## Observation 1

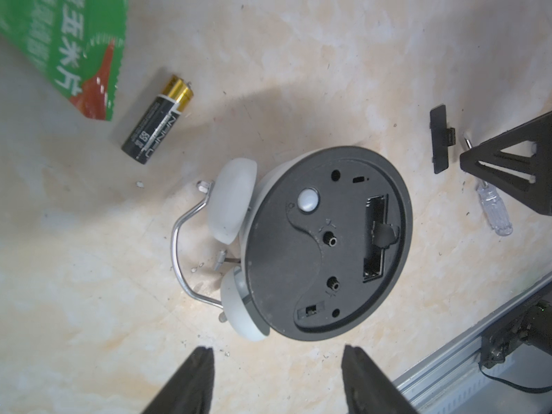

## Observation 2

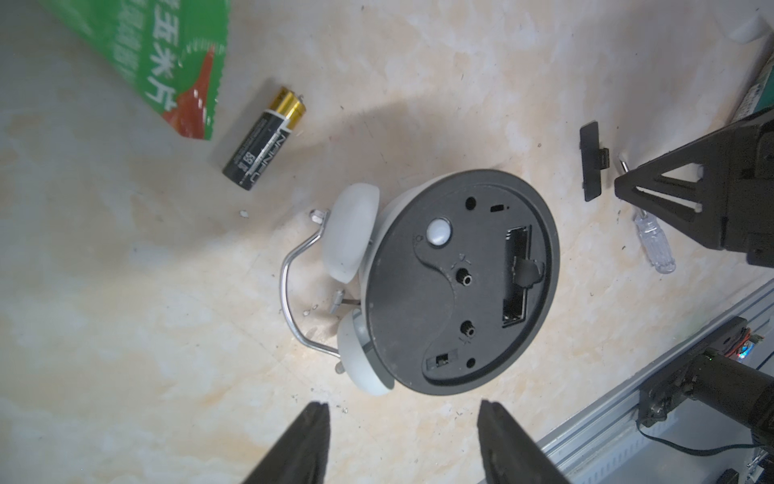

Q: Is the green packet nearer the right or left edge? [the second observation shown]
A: left
